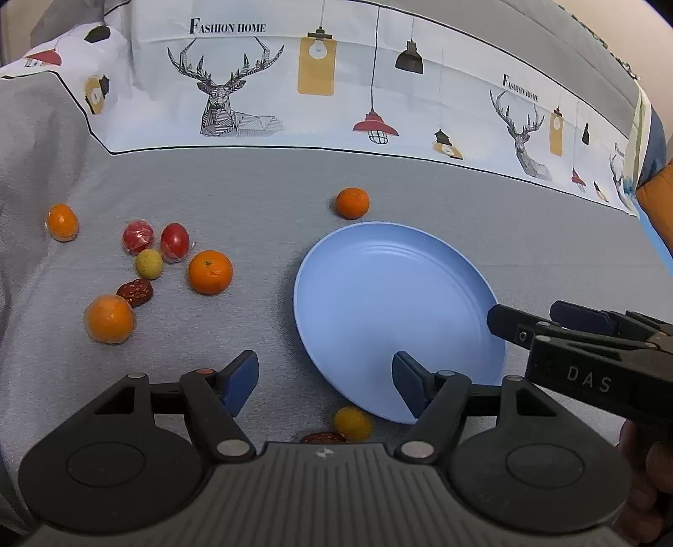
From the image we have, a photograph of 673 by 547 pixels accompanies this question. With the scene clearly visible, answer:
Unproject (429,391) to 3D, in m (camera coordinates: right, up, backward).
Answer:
(0.034, -0.037, -0.097)

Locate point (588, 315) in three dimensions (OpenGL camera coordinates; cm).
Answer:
(18.3, -2.3, -16.2)

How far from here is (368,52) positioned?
0.430 meters

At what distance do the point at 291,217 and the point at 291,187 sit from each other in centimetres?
5.1

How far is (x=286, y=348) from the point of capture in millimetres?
242

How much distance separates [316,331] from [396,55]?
1.628ft

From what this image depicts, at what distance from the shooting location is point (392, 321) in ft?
0.898

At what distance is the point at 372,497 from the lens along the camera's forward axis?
0.047 metres

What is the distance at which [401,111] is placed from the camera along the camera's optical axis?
1.584ft

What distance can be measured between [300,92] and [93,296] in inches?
16.44

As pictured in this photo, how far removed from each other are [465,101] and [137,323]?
64.4 cm

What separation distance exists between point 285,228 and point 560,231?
0.484 m

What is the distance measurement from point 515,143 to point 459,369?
0.575 m

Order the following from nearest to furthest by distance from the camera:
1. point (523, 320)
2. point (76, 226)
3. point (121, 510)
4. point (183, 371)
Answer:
1. point (121, 510)
2. point (523, 320)
3. point (183, 371)
4. point (76, 226)

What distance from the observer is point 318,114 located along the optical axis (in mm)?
449

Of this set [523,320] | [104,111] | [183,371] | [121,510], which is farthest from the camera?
[104,111]

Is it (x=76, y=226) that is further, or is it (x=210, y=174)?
(x=210, y=174)

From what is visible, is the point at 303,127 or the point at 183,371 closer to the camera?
the point at 183,371

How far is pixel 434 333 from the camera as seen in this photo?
27.2cm

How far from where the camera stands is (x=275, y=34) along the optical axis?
0.391 metres

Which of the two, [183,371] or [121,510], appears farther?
[183,371]

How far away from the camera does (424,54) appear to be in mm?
443

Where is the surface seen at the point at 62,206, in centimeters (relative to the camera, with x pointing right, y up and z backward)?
(-28.0, 8.0, -23.6)
